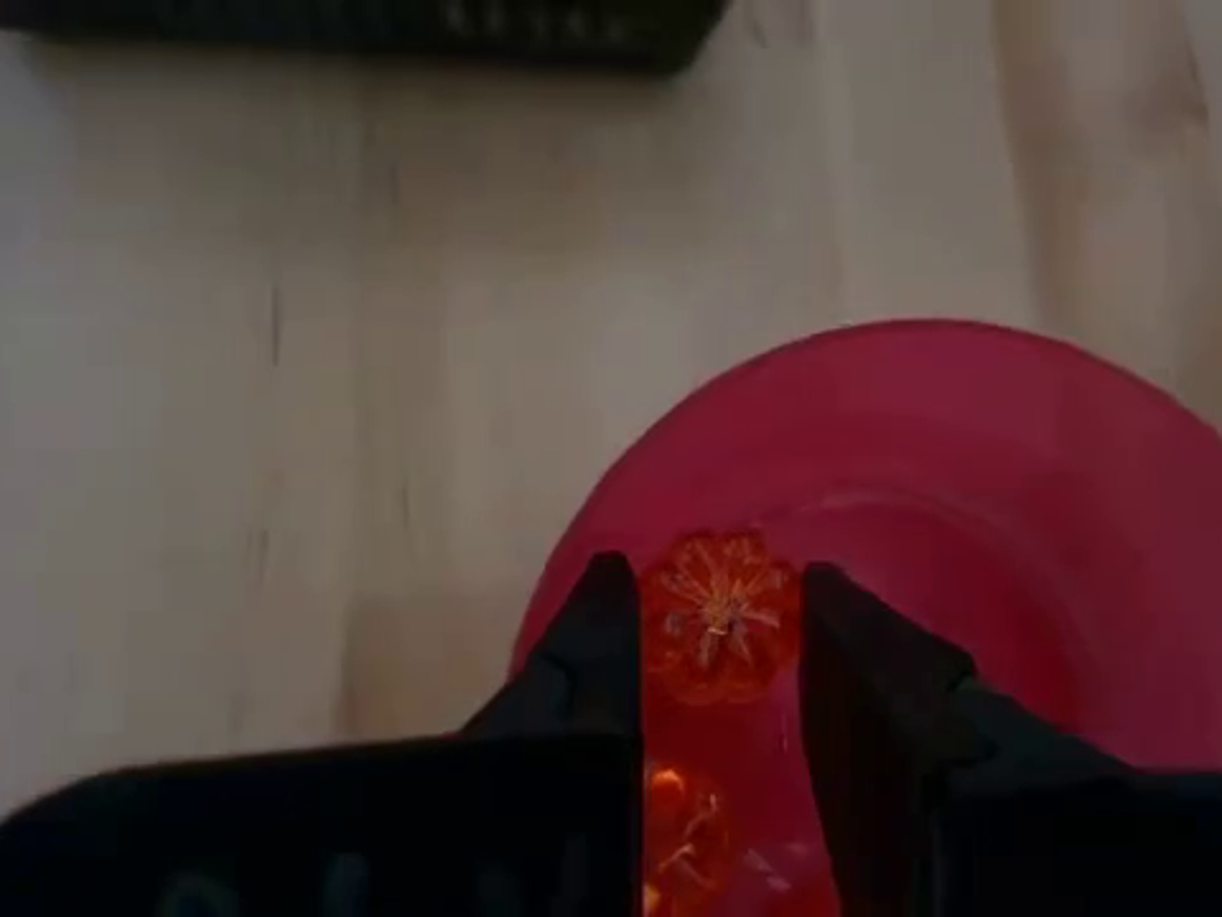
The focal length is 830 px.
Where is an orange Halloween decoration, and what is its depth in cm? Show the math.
Position in the image: (719, 589)
Edge pixels: (719, 536), (719, 701)
Apparent size = 701 − 536 = 165 px
Physical size ≈ 2.2 cm
Depth = focal length × physical size ÷ apparent size = 830 × 2.2 ÷ 165 = 11.1 cm
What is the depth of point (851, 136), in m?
0.17
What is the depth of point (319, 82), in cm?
15.6
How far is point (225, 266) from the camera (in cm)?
14.6
